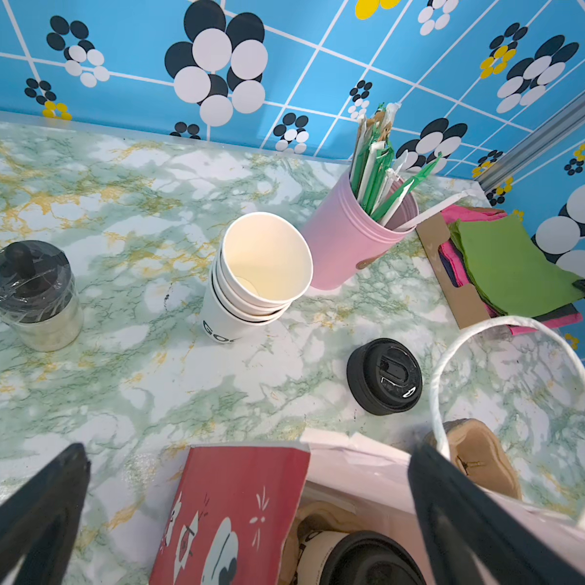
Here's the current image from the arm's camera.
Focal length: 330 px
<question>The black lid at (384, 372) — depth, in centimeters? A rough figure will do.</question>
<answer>approximately 42 cm</answer>
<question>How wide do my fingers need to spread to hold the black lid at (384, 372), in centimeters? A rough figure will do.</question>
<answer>approximately 9 cm</answer>
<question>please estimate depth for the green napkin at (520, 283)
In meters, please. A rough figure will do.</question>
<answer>approximately 0.58 m</answer>
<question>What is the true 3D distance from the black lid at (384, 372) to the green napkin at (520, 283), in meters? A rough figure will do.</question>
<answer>approximately 0.36 m</answer>
